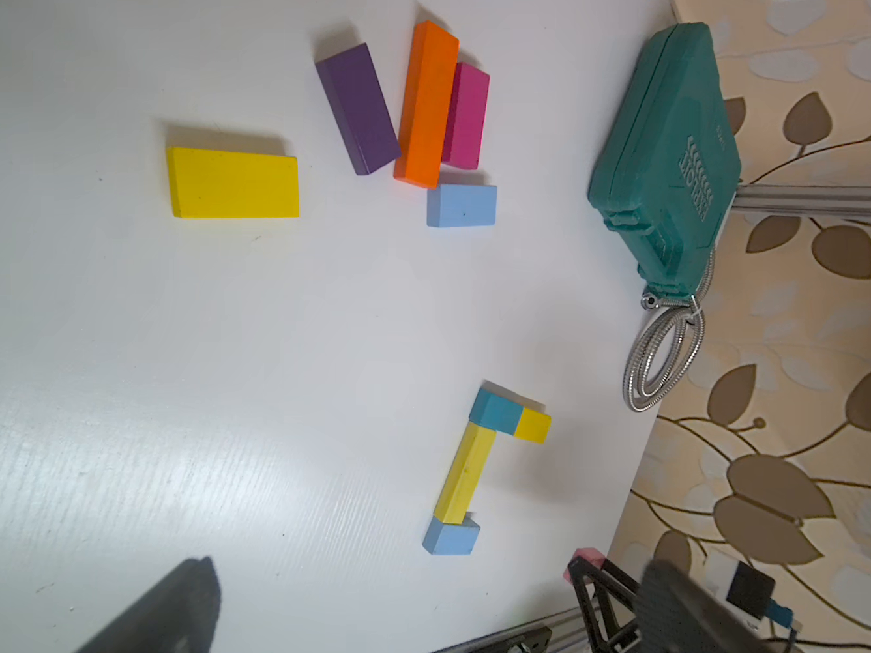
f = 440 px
Horizontal and vertical move so the jaws point at the purple block seen at (349, 77) in cm?
left by 4.4, then up by 9.8
how much to nudge the hand left or right for the orange bar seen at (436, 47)
I need it in cm.
right by 0.5
What's the sideways correction so the jaws line up with the light blue block seen at (461, 204) in cm?
right by 2.4
How far must the end effector move forward until its tips are level with the light blue block seen at (461, 204) in cm? Number only.
25.9
What is the fingertip distance to the yellow block seen at (218, 183) in cm? Number only.
19.5
In the picture from the camera on the wrist, what's the up/down difference between the orange bar and the gripper's direction line in cm?
up by 11.5
